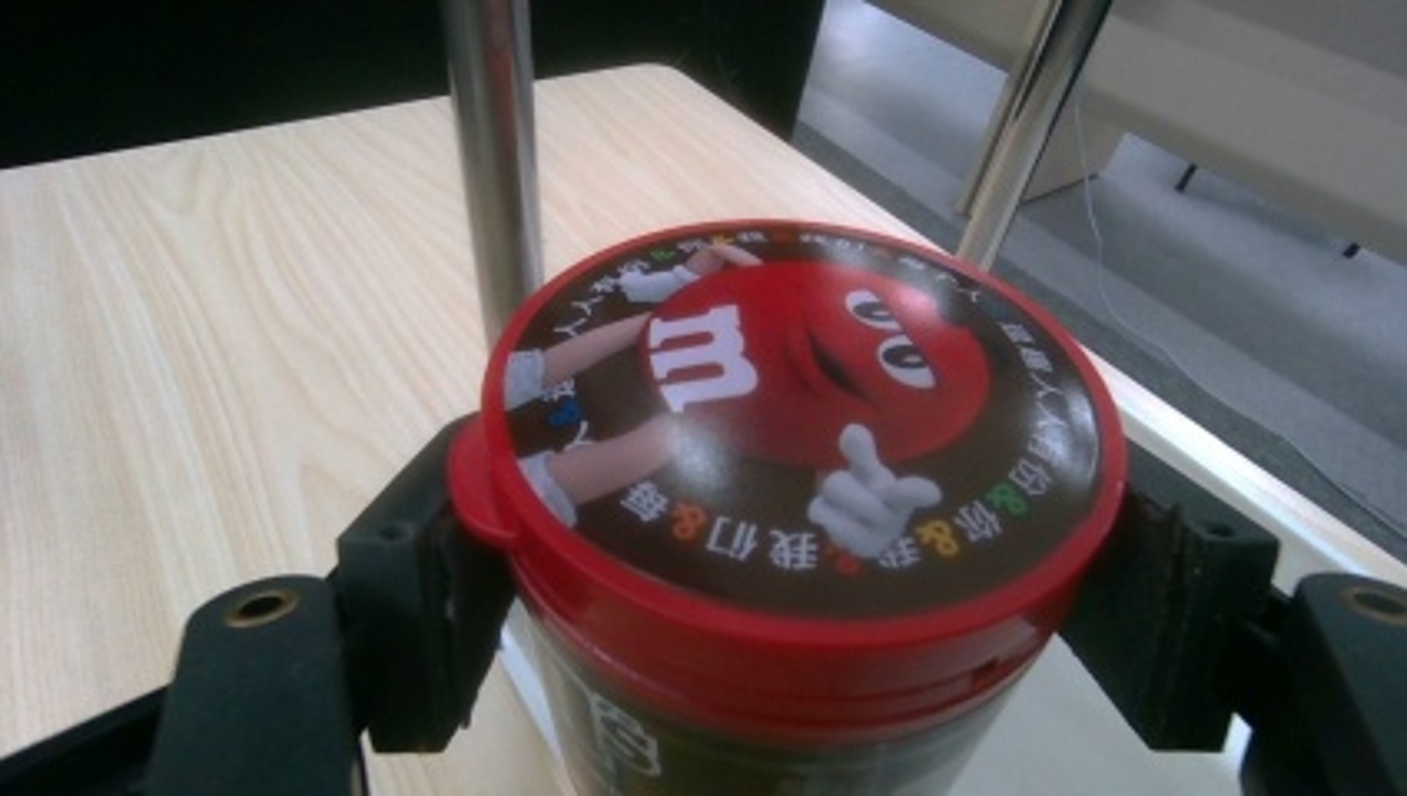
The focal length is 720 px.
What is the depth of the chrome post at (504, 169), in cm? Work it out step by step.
Actual size ≈ 1.0 cm
Edges: (467, 172), (537, 168)
Size in pixels = √((537 − 467)² + (172 − 168)²) = 70 px
Distance from the camera = focal length × actual size / size in pixels = 720 × 1.0 / 70 = 10.3 cm
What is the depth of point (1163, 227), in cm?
179.4
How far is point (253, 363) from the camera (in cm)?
31.3
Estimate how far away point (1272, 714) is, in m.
0.066
